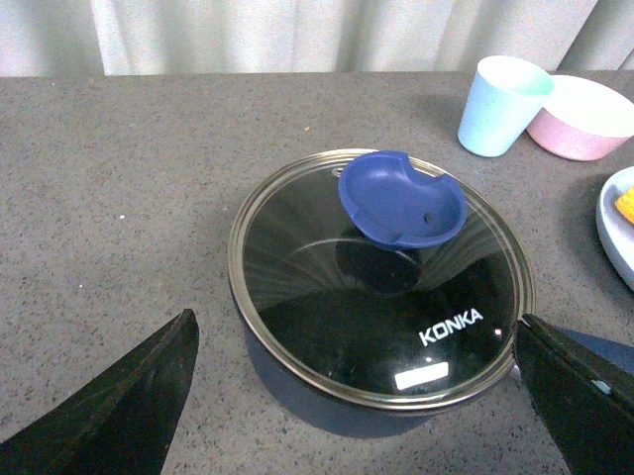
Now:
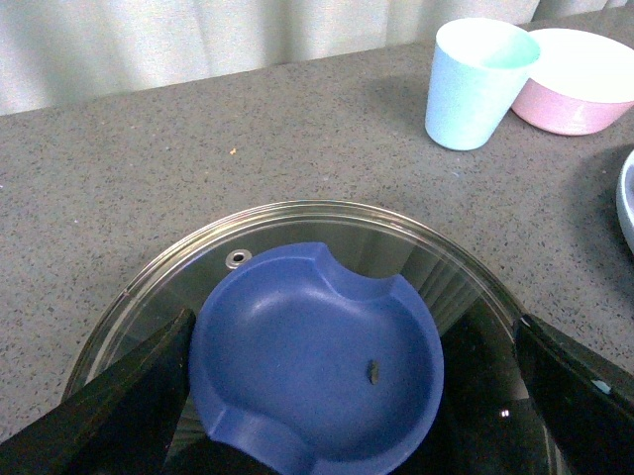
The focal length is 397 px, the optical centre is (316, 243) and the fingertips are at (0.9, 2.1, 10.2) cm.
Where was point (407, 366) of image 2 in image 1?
[447, 215]
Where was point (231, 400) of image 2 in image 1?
[360, 208]
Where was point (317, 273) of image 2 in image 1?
[401, 167]
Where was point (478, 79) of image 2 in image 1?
[505, 100]
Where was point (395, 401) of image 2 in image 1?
[439, 227]
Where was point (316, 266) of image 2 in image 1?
[401, 163]
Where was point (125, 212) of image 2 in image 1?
[223, 157]
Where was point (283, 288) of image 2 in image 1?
[384, 170]
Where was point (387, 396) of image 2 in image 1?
[436, 225]
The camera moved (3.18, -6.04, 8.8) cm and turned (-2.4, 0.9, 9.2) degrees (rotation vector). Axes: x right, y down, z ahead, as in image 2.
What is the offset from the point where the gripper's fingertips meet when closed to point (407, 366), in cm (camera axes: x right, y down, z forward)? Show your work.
Same point in image 1: (447, 215)
Lens distortion: small
With the camera's turn undone = (447, 215) rotated by (2.4, -0.9, -9.2) degrees = (433, 178)
Disparity in y = 178 − 366 = -188 px
Pixels from centre = 178 − 243 = -65 px
Depth = (focal length × move down − pixels from centre × move ahead) ÷ disparity = (397 × (-6.04) − (-65) × 8.8) ÷ (-188) = (-2397.88 − (-572)) ÷ (-188) = -1825.88 ÷ (-188) = 9.7 cm
Right of the camera = (x − centre x) × depth ÷ focal length = (407 − 316) × 9.7 ÷ 397 = 2.2 cm
Down from the camera = (y − centre y) × depth ÷ focal length = (366 − 243) × 9.7 ÷ 397 = 3.0 cm
From the fingertips = (right, down, depth) − fingertips = (2.2, 3.0, 9.7) − (0.9, 2.1, 10.2) = (1.3, 0.9, -0.5) cm
Between the fingers? yes
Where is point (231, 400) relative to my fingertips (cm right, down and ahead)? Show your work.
Same point in image 1: (360, 208)
Lens distortion: small
With the camera's turn undone = (360, 208) rotated by (2.4, -0.9, -9.2) degrees = (346, 185)
Disparity in y = 185 − 400 = -215 px
Pixels from centre = 185 − 243 = -58 px
Depth = (focal length × move down − pixels from centre × move ahead) ÷ disparity = (397 × (-6.04) − (-58) × 8.8) ÷ (-215) = (-2397.88 − (-510.4)) ÷ (-215) = -1887.48 ÷ (-215) = 8.8 cm
Right of the camera = (x − centre x) × depth ÷ focal length = (231 − 316) × 8.8 ÷ 397 = -1.9 cm
Down from the camera = (y − centre y) × depth ÷ focal length = (400 − 243) × 8.8 ÷ 397 = 3.5 cm
From the fingertips = (right, down, depth) − fingertips = (-1.9, 3.5, 8.8) − (0.9, 2.1, 10.2) = (-2.8, 1.4, -1.4) cm
Between the fingers? maybe
